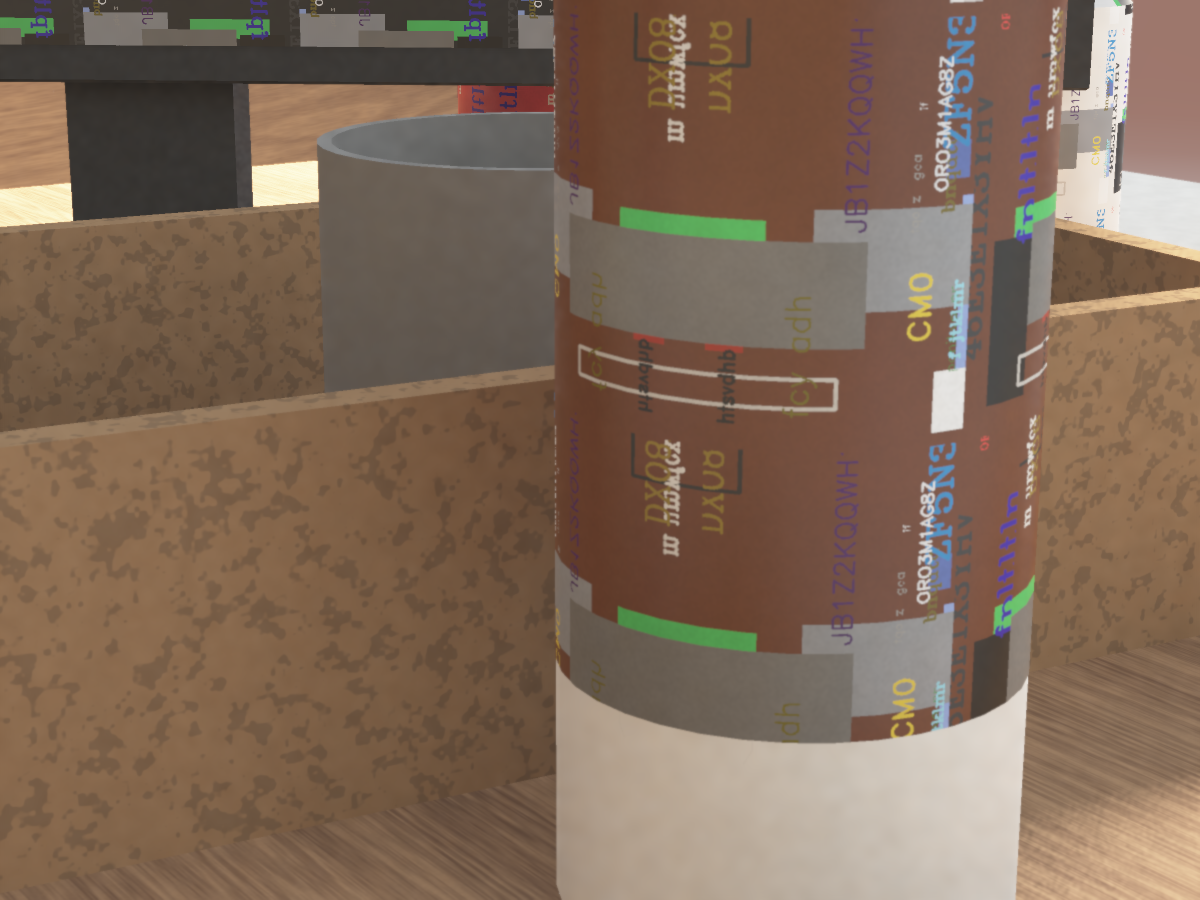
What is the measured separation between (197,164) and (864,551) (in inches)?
18.06

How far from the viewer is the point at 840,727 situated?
325 mm

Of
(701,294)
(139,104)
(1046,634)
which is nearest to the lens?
(701,294)

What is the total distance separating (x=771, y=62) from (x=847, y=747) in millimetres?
100

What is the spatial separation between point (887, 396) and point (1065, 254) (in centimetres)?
24.4

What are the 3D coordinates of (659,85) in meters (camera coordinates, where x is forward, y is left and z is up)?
(0.308, -0.008, 0.050)

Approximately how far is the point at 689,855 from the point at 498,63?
1.371 feet

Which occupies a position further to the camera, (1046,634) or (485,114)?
(485,114)

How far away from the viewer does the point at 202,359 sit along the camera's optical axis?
0.564 meters

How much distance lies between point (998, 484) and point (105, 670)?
14.8 centimetres

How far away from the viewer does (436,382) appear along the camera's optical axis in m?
0.391

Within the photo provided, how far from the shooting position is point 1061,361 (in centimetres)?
44.8

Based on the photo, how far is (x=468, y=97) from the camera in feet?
2.697

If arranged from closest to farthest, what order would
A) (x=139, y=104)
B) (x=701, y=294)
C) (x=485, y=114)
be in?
(x=701, y=294), (x=485, y=114), (x=139, y=104)

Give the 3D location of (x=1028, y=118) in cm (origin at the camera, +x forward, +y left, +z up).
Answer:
(31.5, -6.0, 4.7)

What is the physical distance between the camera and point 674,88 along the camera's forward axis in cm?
30.7

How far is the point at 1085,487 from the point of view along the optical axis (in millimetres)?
459

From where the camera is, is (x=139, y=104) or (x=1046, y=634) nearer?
(x=1046, y=634)

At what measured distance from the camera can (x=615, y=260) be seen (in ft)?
1.051

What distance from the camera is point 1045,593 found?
46.1 cm

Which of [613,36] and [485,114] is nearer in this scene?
[613,36]

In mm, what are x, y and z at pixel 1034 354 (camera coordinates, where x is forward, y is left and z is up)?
(330, -64, 14)
